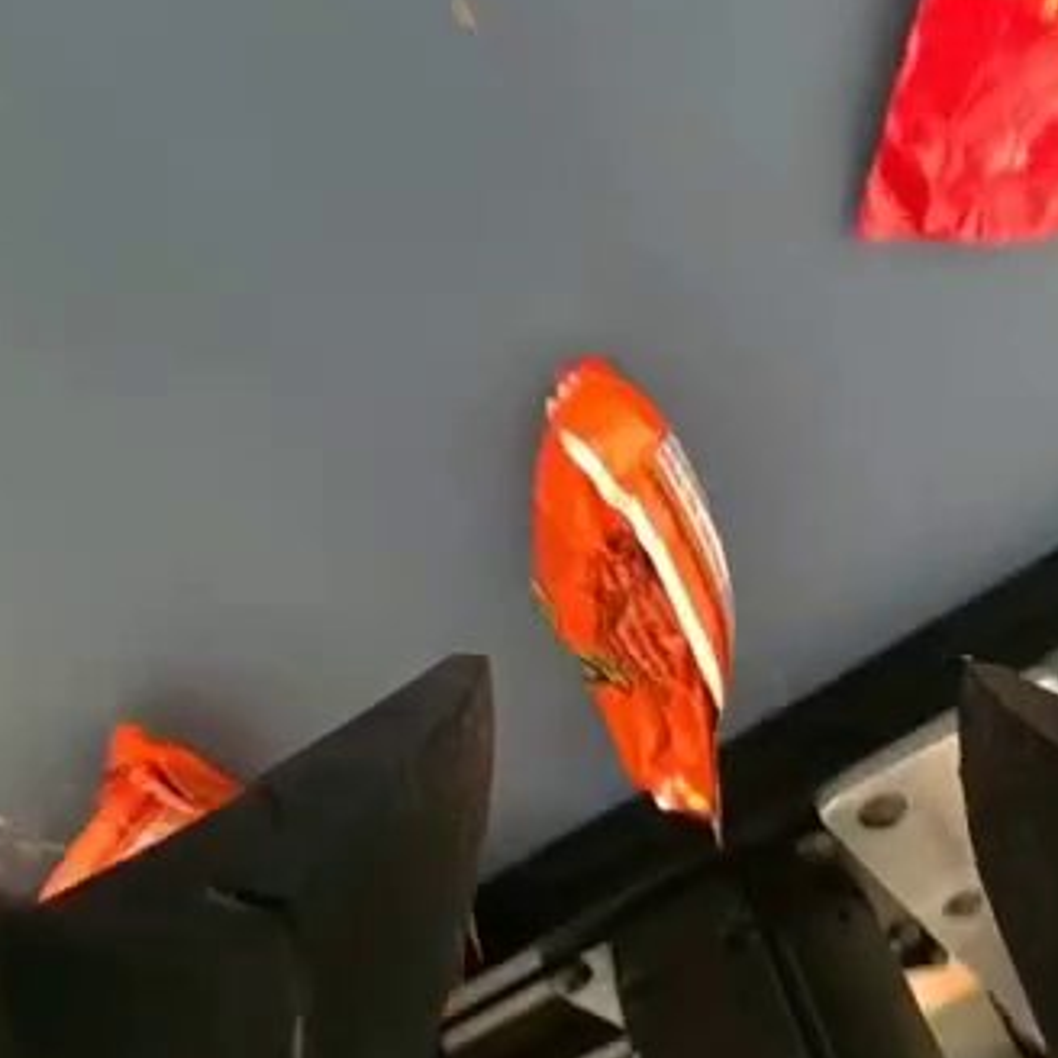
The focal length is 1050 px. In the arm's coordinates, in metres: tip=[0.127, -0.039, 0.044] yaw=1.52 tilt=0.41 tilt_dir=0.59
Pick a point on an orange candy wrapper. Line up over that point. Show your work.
Orange candy wrapper: pixel (627, 556)
Going straight down, the gripper lands at: (641, 470)
Offset right in the picture ≈ -0.003 m
Offset up in the picture ≈ -0.010 m
Picture right, in the arm's axes = (cos(yaw), sin(yaw)) = (cos(1.52), sin(1.52)) = (0.051, 0.999)
Picture up, in the arm's axes = (-sin(yaw), cos(yaw)) = (-0.999, 0.051)
Move = offset right * picture right + offset up * picture up = -0.003 * (0.051, 0.999) + (-0.010) * (-0.999, 0.051) = (0.010, -0.004) m
Target = tip + move = (0.127, -0.039) + (0.010, -0.004) = (0.137, -0.043) m
Length of the move = sqrt(0.010^2 + (-0.004)^2) = 0.011 m
Lined up before moving (within 0.02 m)? 0.011 < 0.02, so yes
